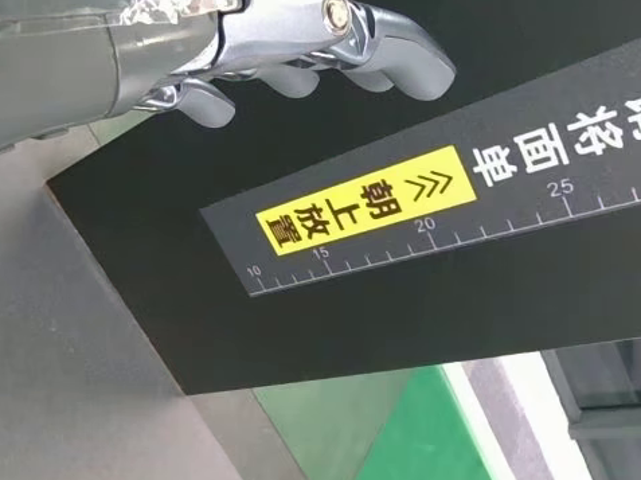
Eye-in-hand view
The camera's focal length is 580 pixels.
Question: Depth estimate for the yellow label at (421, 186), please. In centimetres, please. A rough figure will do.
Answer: about 18 centimetres

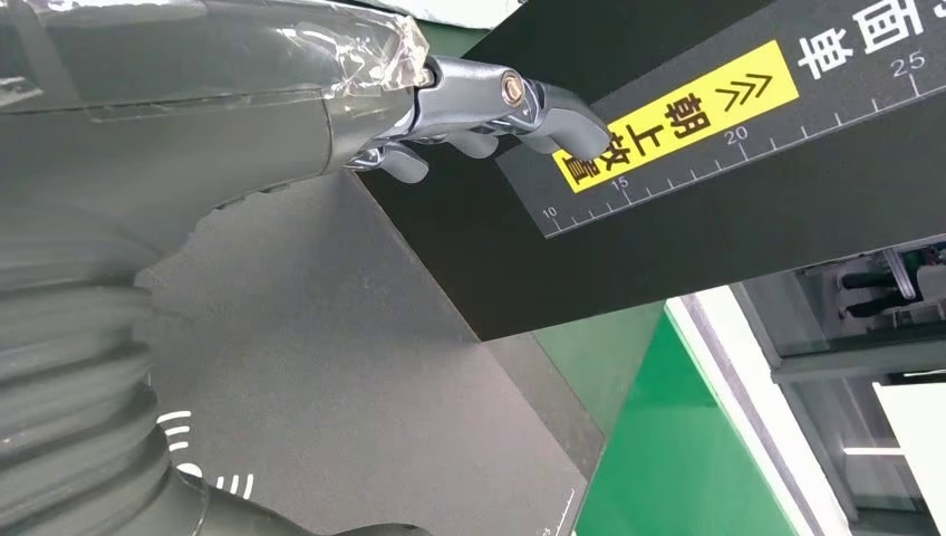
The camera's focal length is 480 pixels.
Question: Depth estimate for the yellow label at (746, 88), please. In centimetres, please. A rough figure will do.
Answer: about 15 centimetres

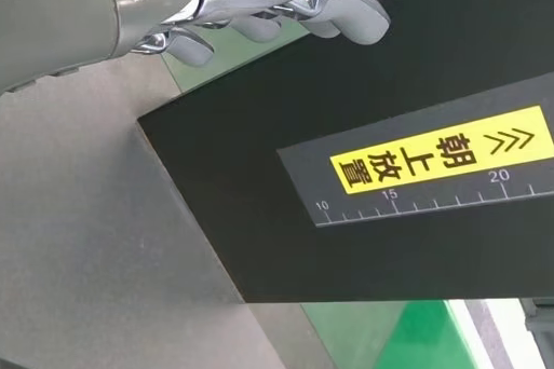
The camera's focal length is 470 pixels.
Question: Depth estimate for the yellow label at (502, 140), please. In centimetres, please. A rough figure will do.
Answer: about 16 centimetres

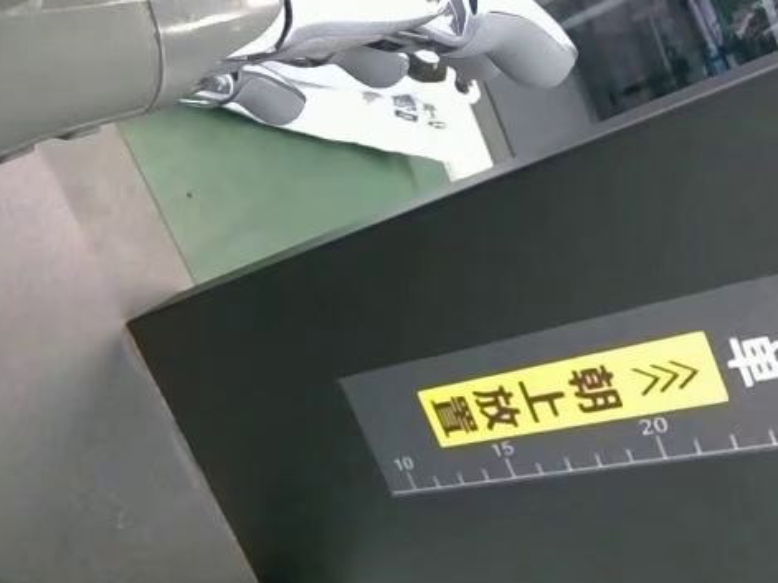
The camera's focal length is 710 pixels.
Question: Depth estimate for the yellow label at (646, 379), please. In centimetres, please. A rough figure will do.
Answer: about 18 centimetres

